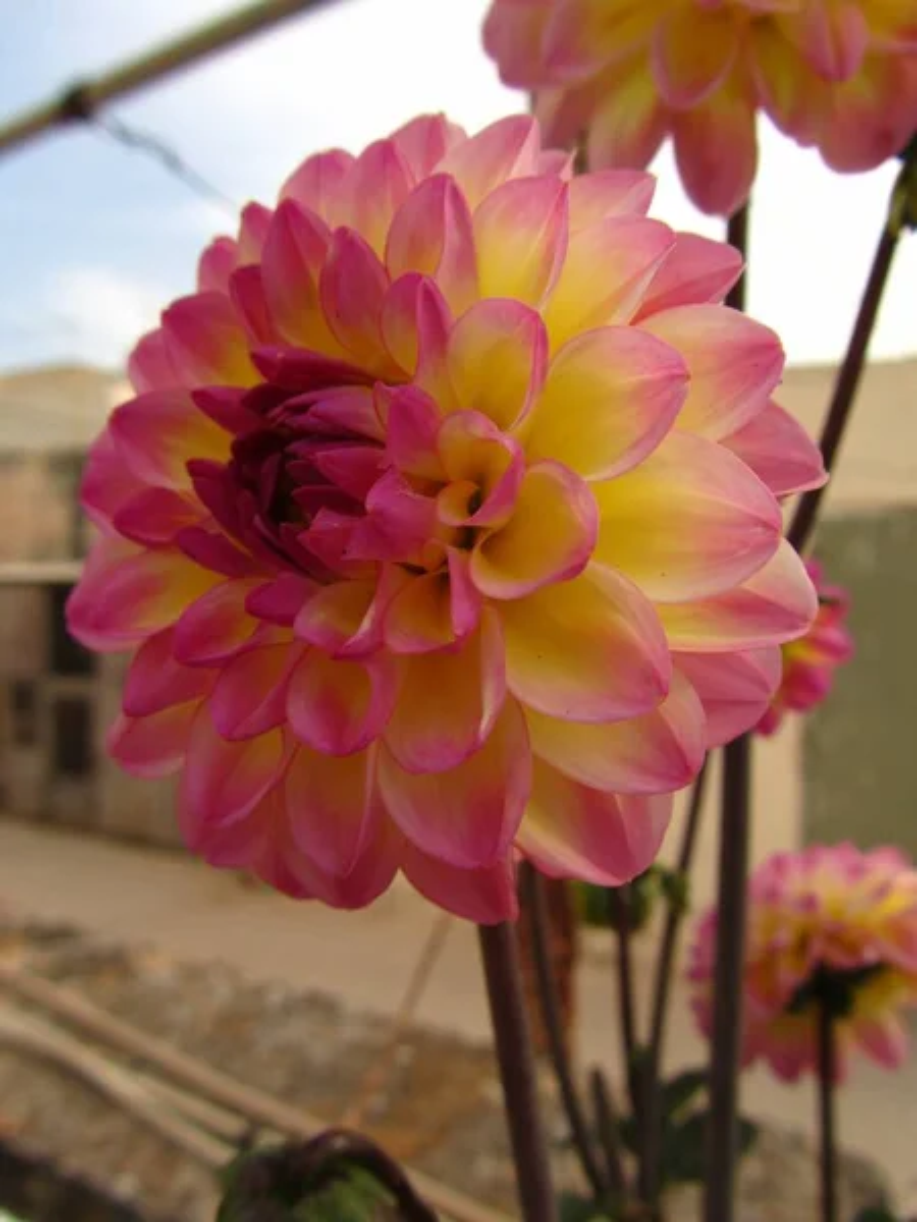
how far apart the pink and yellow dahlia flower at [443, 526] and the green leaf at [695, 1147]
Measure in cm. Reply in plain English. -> distance from the pink and yellow dahlia flower at [443, 526] to the green leaf at [695, 1147] is roughly 19.8 centimetres
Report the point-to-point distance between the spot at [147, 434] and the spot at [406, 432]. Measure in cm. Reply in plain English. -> The 3D distance between the spot at [147, 434] and the spot at [406, 432] comes to 4.2 centimetres.
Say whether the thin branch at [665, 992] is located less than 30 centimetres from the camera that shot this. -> no
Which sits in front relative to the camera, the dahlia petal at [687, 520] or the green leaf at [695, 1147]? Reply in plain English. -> Looking at the dahlia petal at [687, 520] and the green leaf at [695, 1147], the camera sits closer to the dahlia petal.
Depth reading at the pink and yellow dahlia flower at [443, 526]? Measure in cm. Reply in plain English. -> Looking through the camera, the pink and yellow dahlia flower at [443, 526] is about 23.5 centimetres away.
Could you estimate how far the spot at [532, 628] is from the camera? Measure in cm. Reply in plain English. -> The z-distance from the camera to the spot at [532, 628] is 23.6 centimetres.
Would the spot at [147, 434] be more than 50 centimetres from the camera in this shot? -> no
